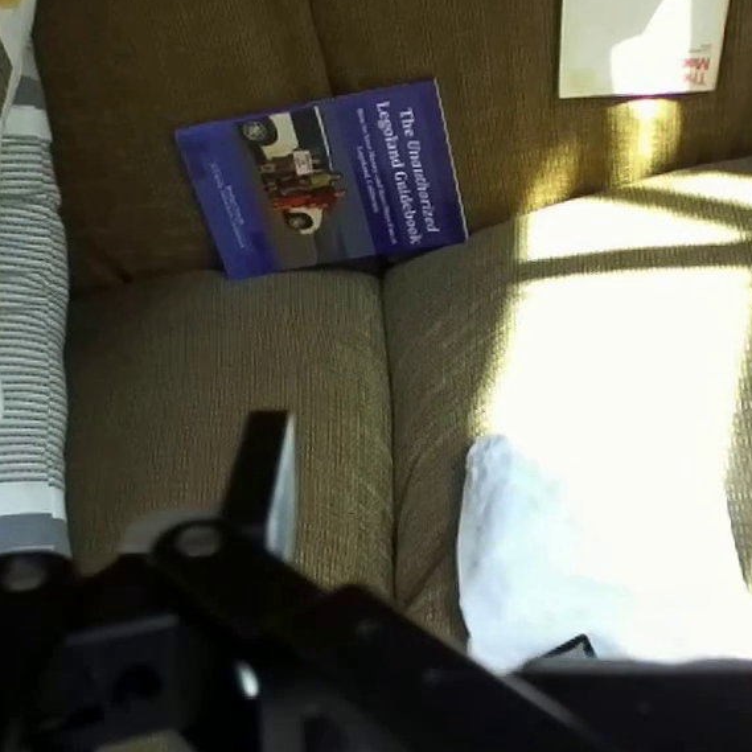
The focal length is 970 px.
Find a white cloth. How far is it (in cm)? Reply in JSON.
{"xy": [596, 561], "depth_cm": 62.9}
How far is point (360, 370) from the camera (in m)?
0.82
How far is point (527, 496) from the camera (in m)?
0.66
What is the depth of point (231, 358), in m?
0.82
